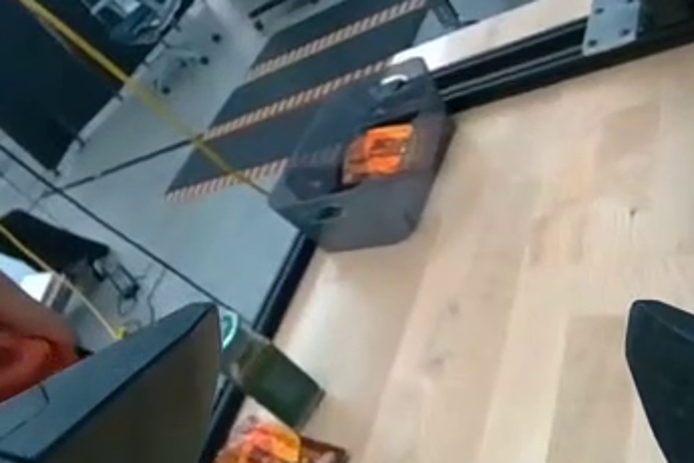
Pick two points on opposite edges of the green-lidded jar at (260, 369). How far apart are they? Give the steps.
Real span ≈ 4.2 cm
Opposite edges: (242, 391), (278, 348)
Apparent span = √((278 - 242)² + (391 - 348)²) = 56 px
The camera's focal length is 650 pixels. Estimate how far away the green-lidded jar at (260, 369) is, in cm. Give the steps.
Depth = focal length · real span / apparent span = 650 · 4.2 / 56 = 48.8 cm
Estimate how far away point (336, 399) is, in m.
0.532
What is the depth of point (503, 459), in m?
0.410
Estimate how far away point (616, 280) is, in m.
0.452
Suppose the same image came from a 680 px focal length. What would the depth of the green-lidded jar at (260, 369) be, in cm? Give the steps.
Depth = focal length · real span / apparent span = 680 · 4.2 / 56 = 51.0 cm
